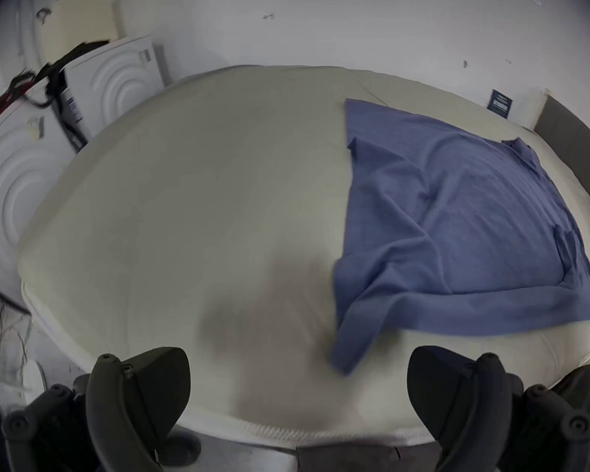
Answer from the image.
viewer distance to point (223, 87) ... 48.2 cm
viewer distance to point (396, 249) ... 18.7 cm
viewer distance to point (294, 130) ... 30.8 cm
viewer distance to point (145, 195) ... 24.4 cm
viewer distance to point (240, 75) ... 56.0 cm
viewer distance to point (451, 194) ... 23.7 cm
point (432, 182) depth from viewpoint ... 25.1 cm
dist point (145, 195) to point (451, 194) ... 41.6 cm
